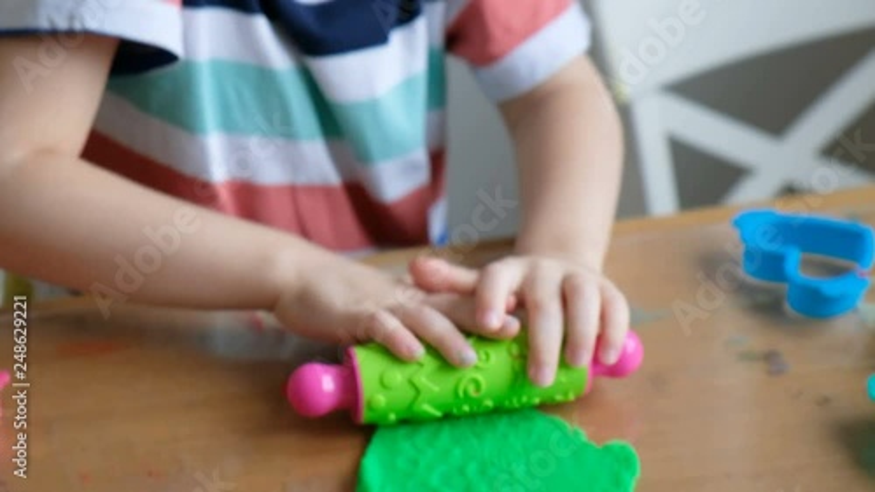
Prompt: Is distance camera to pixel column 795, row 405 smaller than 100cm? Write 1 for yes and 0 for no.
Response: 1

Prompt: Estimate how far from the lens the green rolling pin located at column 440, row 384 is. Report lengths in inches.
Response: 26.8in

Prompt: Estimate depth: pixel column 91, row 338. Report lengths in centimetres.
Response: 75.2cm

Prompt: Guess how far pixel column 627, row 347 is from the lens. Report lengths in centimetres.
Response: 70.2cm

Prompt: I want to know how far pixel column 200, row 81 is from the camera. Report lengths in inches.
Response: 32.9in

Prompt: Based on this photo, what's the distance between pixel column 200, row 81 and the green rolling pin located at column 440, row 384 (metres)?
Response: 0.239m

